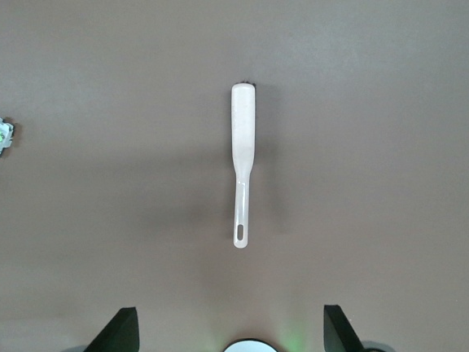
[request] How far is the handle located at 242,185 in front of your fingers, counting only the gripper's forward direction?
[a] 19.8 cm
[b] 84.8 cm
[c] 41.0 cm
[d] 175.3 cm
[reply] c
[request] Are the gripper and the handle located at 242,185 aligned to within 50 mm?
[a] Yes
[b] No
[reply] a
